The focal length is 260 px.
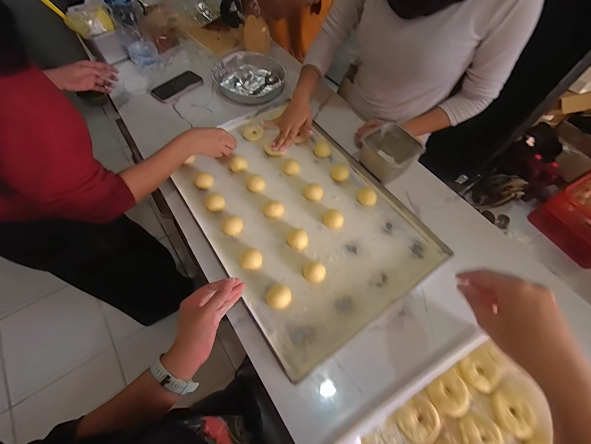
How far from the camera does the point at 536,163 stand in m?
1.461

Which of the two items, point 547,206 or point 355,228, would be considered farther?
point 547,206

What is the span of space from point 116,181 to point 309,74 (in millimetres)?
539

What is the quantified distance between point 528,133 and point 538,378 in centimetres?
190.8

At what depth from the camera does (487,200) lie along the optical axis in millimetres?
1525

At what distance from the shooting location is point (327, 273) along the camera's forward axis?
528 millimetres

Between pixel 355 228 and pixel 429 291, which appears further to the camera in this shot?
pixel 355 228

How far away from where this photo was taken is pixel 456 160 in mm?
1241

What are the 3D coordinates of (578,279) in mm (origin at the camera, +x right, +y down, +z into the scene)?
(1635, 334, 1513)

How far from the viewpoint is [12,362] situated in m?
1.130

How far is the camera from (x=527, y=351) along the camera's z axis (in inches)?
9.57

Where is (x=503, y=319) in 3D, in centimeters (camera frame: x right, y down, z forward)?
(21.0, 9.8, 26.4)

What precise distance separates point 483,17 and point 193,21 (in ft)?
2.982

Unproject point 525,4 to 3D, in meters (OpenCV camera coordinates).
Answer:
(0.414, -0.391, 0.471)

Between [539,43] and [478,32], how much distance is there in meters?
0.672

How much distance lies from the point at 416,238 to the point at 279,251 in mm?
305

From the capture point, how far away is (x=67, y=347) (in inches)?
45.81

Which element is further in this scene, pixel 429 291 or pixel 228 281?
pixel 429 291

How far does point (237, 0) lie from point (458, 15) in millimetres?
629

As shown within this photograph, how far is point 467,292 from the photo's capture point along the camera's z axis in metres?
0.312

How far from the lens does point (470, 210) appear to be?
2.058 feet

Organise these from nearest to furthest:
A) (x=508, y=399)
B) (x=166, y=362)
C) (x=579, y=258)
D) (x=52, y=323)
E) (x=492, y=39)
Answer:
1. (x=166, y=362)
2. (x=508, y=399)
3. (x=492, y=39)
4. (x=52, y=323)
5. (x=579, y=258)

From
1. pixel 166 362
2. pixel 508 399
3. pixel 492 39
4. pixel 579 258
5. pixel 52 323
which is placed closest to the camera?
pixel 166 362
